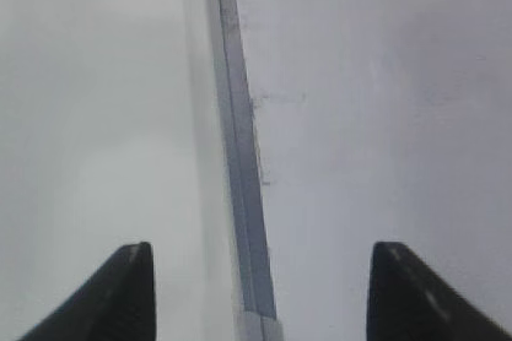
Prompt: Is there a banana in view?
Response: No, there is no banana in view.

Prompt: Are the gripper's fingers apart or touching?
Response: The gripper's fingers are apart.

Prompt: Please say distance from gripper finger tip until the spot @ column 410, row 1. I need it in mm. Tell me briefly.
Response: Approximately 316 mm.

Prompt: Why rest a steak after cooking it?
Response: To keep it juicy.

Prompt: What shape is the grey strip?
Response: The grey strip is long, narrow and straight.

